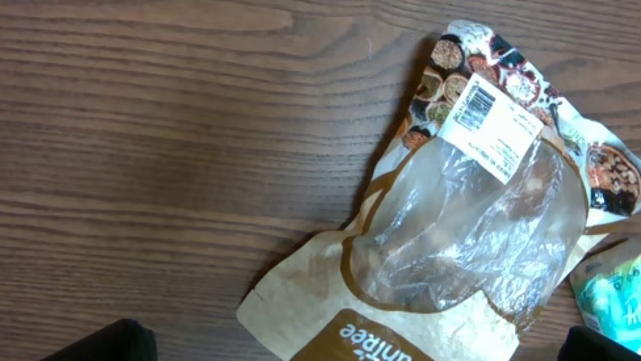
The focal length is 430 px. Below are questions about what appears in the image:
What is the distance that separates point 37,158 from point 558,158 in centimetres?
29.4

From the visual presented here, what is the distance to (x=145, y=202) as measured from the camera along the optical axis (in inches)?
10.26

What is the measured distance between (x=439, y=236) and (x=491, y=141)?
57mm

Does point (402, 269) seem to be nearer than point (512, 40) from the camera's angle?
Yes

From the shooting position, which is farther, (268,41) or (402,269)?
(268,41)

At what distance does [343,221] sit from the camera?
263 mm

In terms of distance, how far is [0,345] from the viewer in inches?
10.33

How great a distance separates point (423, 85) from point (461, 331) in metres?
0.13

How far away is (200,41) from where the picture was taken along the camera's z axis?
0.26 meters

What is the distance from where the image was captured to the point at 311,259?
238mm

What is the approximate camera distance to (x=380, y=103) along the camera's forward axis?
0.26 m

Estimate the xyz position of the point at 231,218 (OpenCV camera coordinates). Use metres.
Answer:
(-0.053, 0.023, 0.262)

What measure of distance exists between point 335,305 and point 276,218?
6.7cm

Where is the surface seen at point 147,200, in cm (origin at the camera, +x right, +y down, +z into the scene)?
(-10.2, 1.2, 26.1)

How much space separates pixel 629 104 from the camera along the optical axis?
0.26 metres

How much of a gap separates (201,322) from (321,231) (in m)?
0.09

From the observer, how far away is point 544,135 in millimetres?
222

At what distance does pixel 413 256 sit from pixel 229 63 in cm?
15.4

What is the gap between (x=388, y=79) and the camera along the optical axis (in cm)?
26.0

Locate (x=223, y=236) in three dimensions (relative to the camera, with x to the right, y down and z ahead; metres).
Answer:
(-0.058, 0.034, 0.262)
